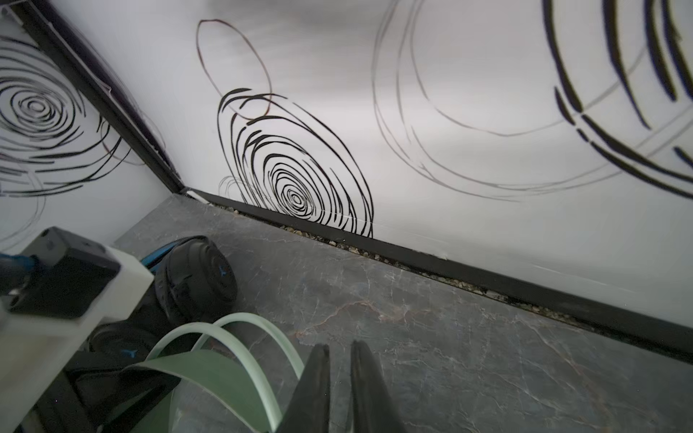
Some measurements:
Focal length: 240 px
- Along the tool's pointing axis, how far past the tip is the black headphones at 198,273 (m)?
- 0.148 m
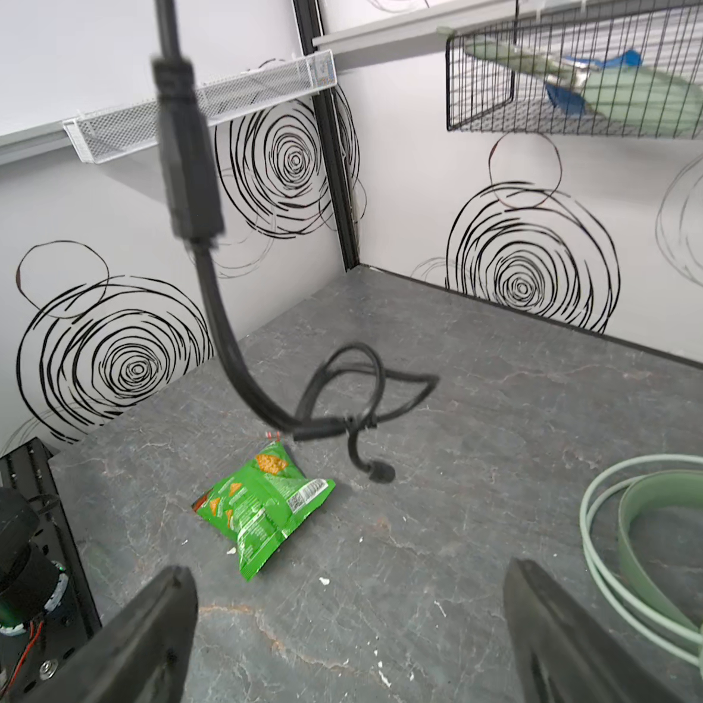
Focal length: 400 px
- Along the tool's pointing axis, how far past the tip is the green snack bag at 267,505 (m)?
- 0.257 m
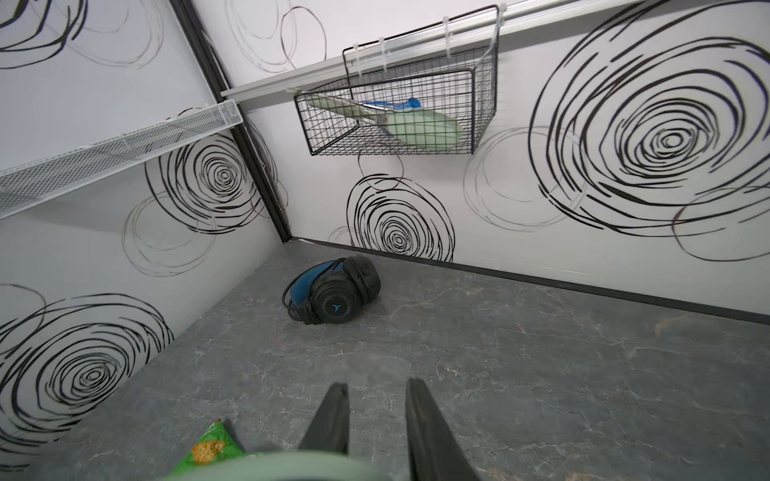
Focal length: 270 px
- Along the tool's pointing axis, how far past the tip is the black headphones at 333,292 (m)?
- 0.353 m
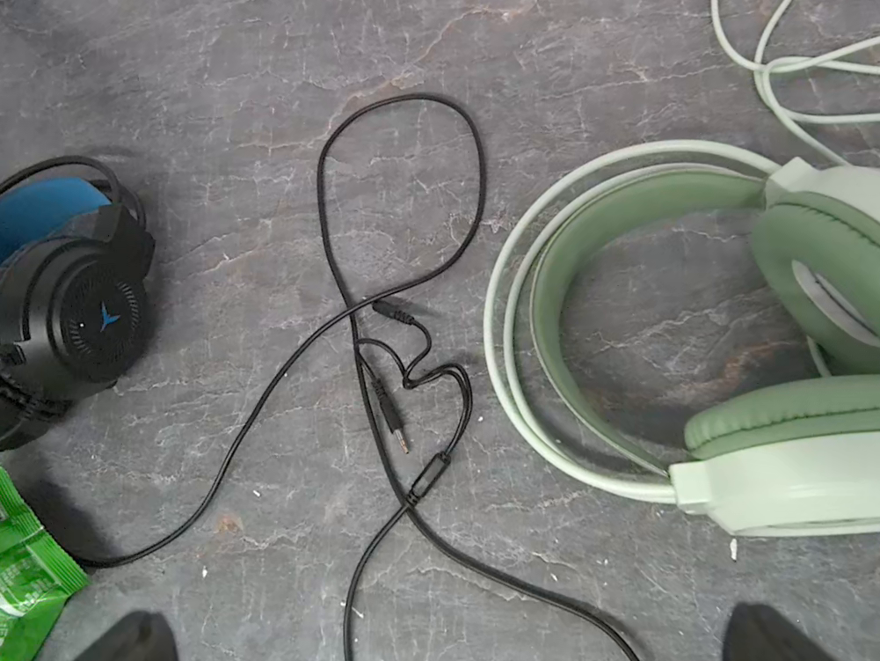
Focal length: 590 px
- Along the tool's pointing axis, how far past the tip is the black headset at 60,314 (m)?
- 0.254 m
